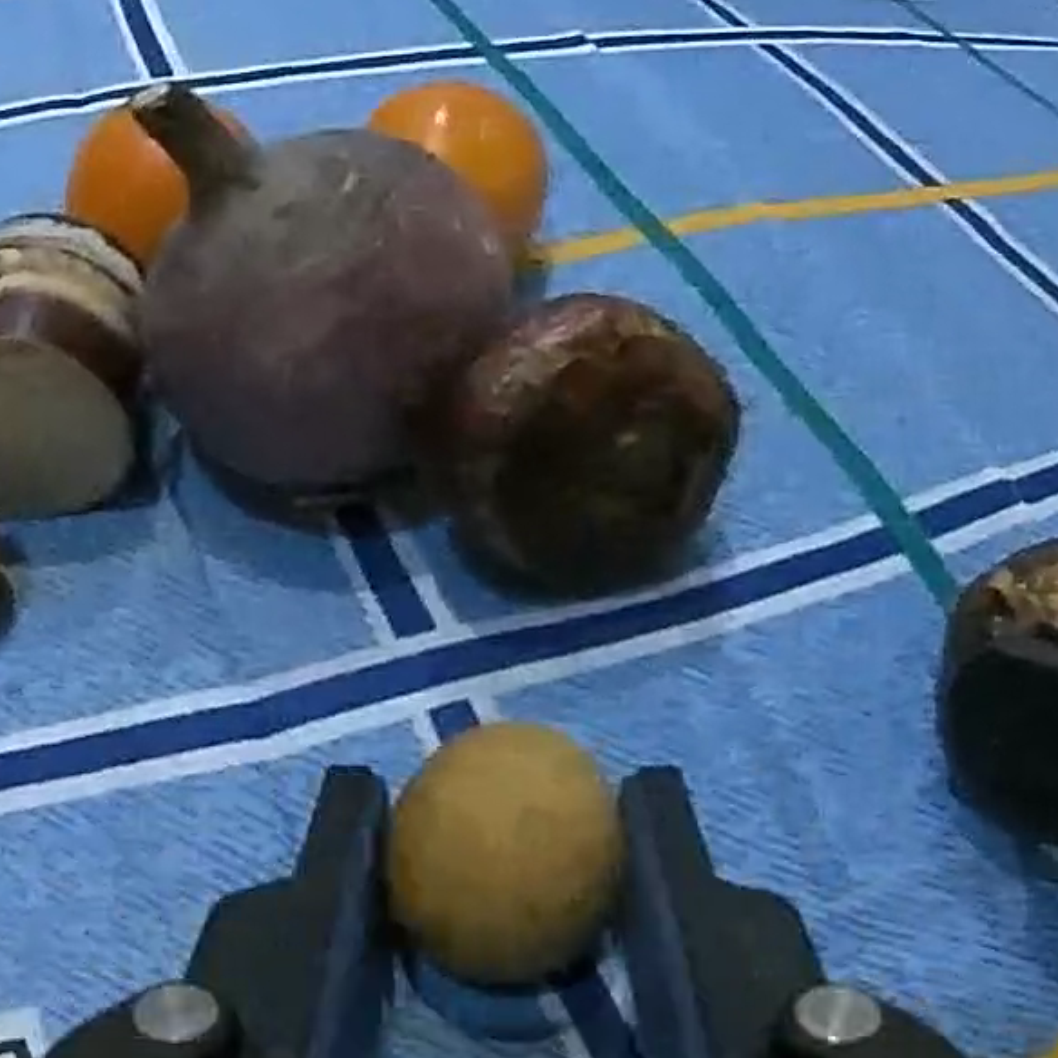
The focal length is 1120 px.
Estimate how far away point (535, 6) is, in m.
0.274
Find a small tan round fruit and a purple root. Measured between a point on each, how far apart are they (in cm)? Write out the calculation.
Small tan round fruit: at (504, 850), depth ≈ 10.6 cm
Purple root: at (323, 301), depth ≈ 13.1 cm
Difference in the image plane ≈ 6.2 cm
Depth difference = 13.1 − 10.6 = 2.5 cm
Straight-line distance = √(difference in the image plane² + depth difference²) = √(6.2² + 2.5²) = 6.7 cm
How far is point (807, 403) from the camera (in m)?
0.182
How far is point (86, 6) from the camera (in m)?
0.258
